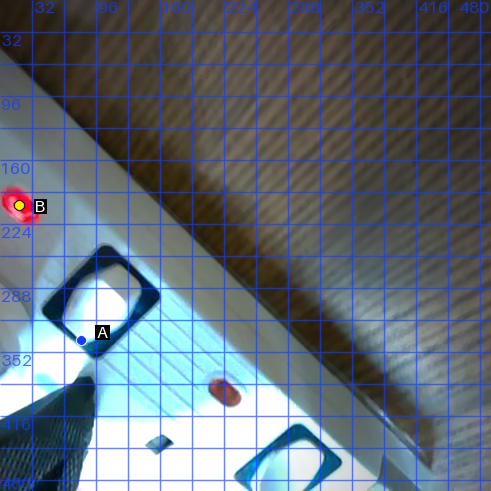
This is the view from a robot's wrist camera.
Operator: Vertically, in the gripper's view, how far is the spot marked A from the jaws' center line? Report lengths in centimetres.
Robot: up 1.6 centimetres
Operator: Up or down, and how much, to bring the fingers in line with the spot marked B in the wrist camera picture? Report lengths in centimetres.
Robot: up 4.4 centimetres
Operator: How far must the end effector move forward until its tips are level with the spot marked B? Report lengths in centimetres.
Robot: 0.6 centimetres
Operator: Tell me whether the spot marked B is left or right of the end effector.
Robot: left
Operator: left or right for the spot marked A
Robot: left
